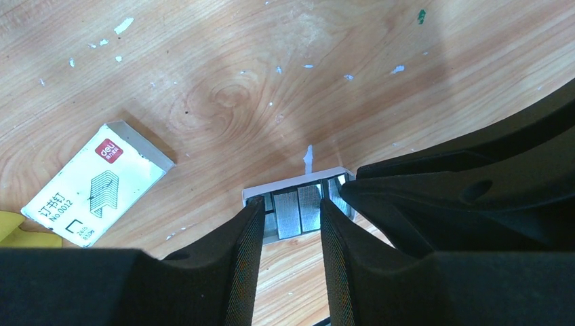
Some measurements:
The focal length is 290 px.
| estimated width of the white box @ (95, 183) (cm) | 3.1 |
| the white box @ (95, 183) maximum length (cm) | 5.7 |
| deeper of the staples @ (298, 212) and the white box @ (95, 183) | staples |
